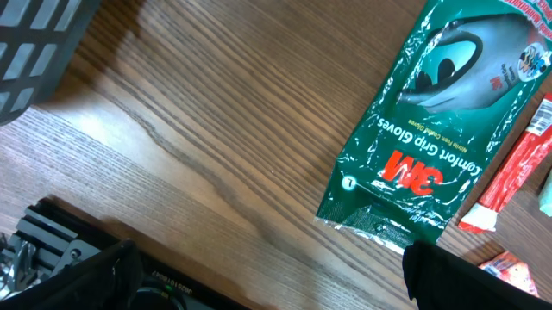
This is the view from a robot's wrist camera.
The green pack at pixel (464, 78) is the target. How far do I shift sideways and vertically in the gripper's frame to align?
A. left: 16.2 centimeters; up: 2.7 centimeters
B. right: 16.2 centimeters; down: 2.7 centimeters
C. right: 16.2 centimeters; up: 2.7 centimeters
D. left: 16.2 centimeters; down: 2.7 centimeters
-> C.
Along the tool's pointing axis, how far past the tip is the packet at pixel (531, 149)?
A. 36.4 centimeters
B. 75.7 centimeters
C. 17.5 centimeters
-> C.
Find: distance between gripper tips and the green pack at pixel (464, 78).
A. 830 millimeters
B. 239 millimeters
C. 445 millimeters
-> B.
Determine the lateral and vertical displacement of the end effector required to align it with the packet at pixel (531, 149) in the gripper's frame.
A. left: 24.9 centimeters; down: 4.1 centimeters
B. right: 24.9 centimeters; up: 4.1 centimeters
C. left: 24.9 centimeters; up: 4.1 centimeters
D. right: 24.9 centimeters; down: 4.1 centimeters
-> D.
